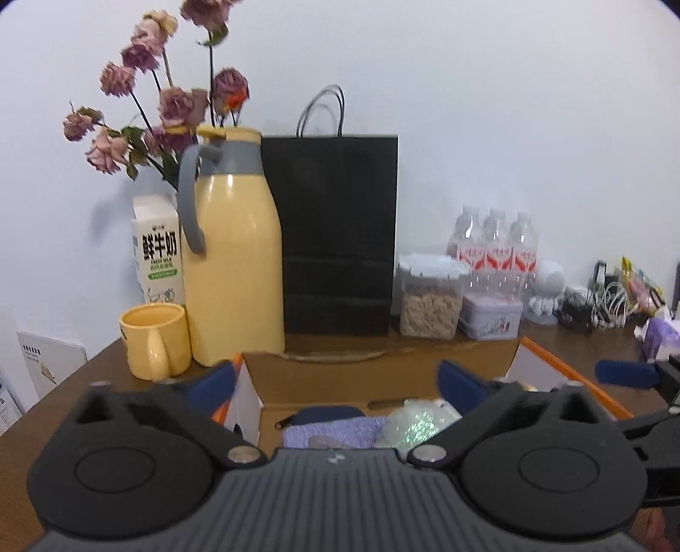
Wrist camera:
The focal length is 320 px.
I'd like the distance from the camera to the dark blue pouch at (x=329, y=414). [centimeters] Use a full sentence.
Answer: The depth of the dark blue pouch at (x=329, y=414) is 27.1 centimeters.
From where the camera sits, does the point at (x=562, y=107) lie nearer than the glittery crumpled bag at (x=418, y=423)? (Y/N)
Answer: N.
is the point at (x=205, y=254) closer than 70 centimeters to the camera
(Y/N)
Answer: Y.
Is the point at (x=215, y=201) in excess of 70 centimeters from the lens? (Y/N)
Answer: N.
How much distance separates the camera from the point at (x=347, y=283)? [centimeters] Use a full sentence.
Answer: The point at (x=347, y=283) lies at roughly 50.8 centimeters from the camera.
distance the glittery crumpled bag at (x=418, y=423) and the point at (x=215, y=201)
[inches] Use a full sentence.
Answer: The distance of the glittery crumpled bag at (x=418, y=423) from the point at (x=215, y=201) is about 12.4 inches.
